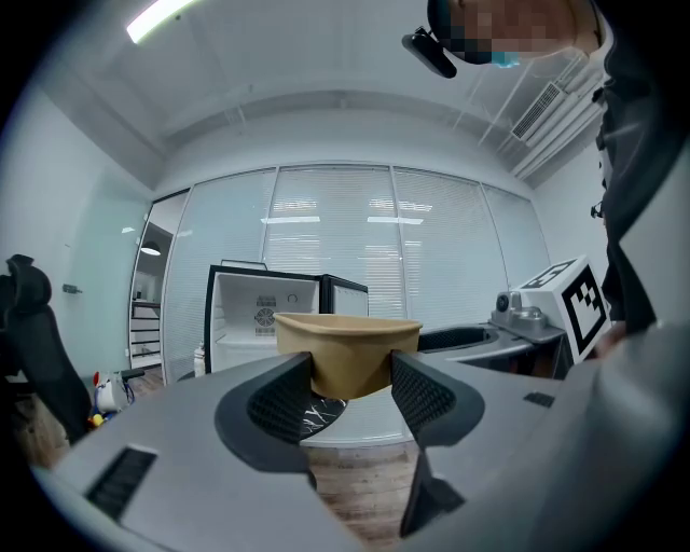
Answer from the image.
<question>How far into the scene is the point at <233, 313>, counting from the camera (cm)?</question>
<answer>62.9 cm</answer>
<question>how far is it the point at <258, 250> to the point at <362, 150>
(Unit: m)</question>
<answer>1.407 m</answer>
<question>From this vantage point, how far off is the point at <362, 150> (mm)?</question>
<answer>1426 mm</answer>
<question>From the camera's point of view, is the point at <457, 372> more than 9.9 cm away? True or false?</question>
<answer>false</answer>
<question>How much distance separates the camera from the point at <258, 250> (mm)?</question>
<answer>1175 mm</answer>
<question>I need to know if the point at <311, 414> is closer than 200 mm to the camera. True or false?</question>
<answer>false</answer>
